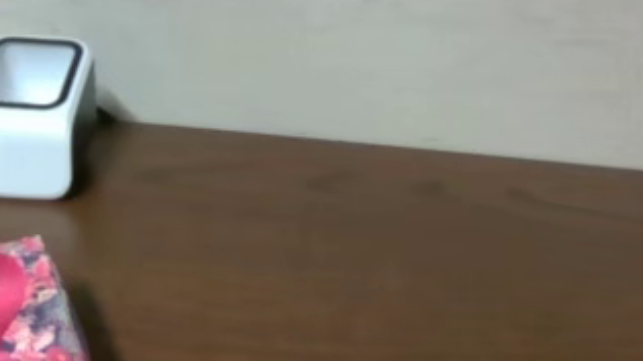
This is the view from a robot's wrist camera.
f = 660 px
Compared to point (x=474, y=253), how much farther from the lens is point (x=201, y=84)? 0.132 m
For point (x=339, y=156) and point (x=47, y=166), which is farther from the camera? Point (x=339, y=156)
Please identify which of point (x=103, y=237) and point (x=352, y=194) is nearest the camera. Point (x=103, y=237)
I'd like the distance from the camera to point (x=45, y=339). 0.260 m
